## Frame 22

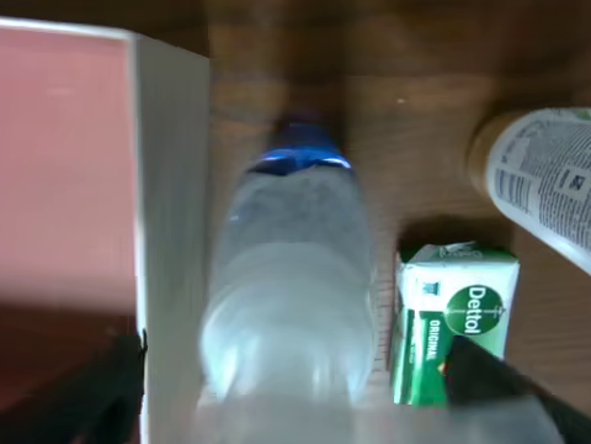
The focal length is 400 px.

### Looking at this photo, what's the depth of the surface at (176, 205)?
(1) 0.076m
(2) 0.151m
(2)

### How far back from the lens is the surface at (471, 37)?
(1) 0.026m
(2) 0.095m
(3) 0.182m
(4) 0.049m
(3)

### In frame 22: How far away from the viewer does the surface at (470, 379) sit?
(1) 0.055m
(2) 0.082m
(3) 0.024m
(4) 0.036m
(2)

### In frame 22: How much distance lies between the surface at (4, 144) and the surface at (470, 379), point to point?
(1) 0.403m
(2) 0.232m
(2)

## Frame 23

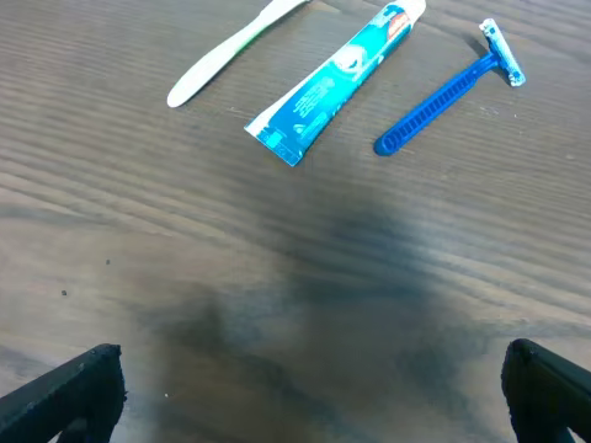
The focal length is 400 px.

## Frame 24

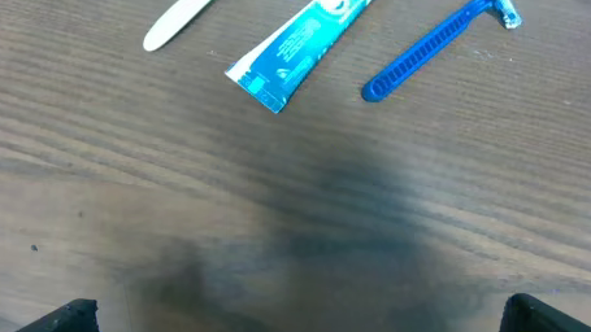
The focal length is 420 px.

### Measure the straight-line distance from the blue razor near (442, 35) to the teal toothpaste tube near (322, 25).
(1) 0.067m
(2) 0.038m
(1)

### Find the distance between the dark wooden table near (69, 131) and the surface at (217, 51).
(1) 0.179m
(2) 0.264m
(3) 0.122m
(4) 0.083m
(4)

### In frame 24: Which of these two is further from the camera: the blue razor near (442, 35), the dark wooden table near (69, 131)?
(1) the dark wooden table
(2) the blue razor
(2)

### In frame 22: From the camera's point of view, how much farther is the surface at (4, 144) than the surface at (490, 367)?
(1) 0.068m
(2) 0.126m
(2)

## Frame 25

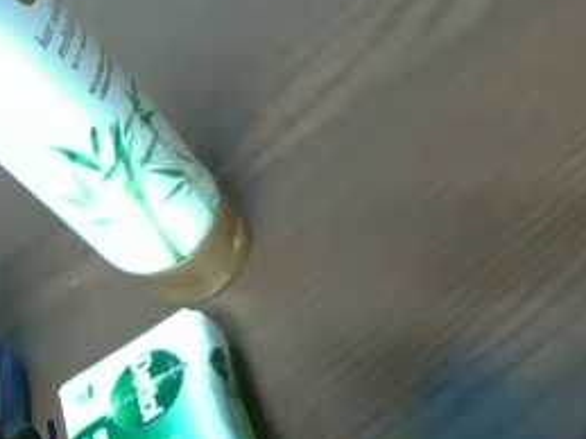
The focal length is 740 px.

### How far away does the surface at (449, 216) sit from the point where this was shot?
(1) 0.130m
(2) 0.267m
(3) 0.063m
(2)

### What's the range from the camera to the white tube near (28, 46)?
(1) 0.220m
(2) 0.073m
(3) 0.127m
(1)

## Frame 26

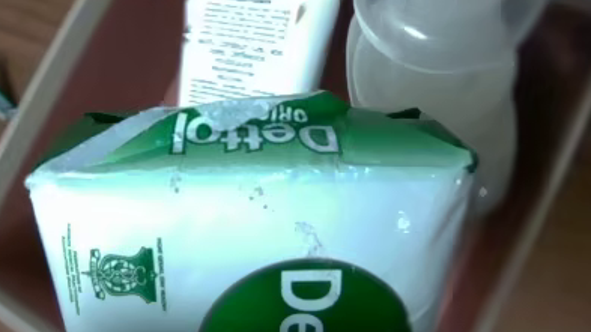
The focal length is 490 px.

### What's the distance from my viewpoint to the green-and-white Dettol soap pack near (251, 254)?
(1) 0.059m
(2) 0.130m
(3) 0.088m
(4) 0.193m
(1)

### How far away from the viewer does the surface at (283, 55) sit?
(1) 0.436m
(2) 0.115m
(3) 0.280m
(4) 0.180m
(4)

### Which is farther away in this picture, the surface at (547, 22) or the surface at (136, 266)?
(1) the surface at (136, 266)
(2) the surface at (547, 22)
(2)

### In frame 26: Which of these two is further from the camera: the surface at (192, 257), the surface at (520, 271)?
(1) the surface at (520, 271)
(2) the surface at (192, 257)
(1)

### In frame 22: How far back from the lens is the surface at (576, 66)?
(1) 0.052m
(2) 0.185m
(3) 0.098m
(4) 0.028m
(2)

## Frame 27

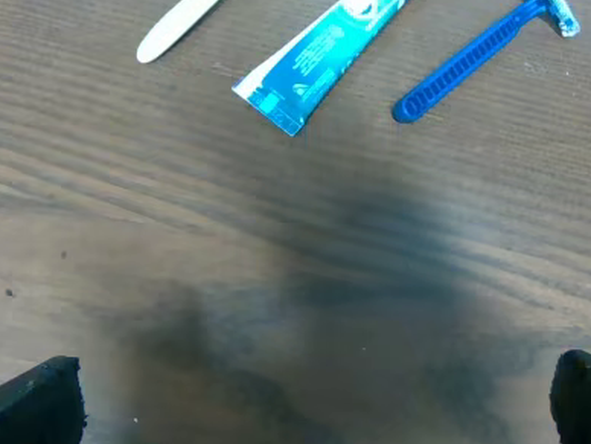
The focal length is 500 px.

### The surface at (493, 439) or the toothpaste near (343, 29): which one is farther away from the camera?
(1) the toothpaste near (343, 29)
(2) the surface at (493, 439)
(1)

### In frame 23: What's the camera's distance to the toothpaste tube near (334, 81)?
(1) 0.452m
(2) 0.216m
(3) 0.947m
(2)

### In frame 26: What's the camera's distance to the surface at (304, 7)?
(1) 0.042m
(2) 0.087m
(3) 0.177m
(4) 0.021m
(3)

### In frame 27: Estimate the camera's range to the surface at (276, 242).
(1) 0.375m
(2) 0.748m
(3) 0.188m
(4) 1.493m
(3)

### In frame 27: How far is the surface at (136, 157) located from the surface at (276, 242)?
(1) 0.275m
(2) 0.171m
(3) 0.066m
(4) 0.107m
(3)

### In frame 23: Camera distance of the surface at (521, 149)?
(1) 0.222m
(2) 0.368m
(1)

